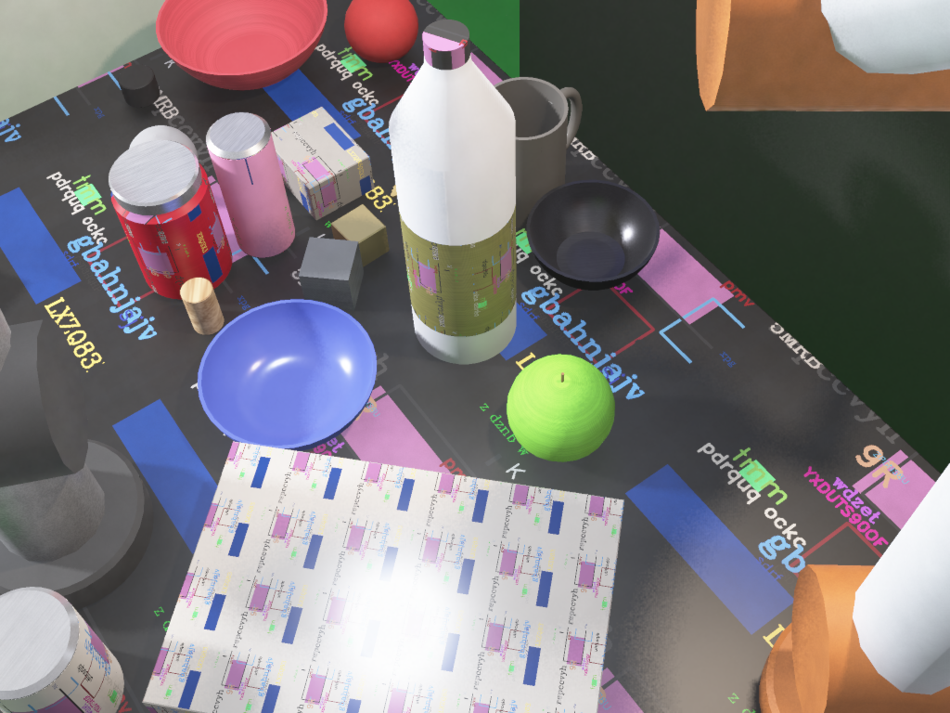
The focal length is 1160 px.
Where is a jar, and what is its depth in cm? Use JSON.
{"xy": [170, 216], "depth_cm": 92.9}
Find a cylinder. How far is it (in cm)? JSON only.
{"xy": [138, 85], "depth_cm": 113.7}
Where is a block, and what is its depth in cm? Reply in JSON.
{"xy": [332, 272], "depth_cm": 97.5}
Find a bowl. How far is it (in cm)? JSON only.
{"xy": [288, 374], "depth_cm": 96.5}
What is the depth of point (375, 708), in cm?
75.2
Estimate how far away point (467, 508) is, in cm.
83.2
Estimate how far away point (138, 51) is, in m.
1.360
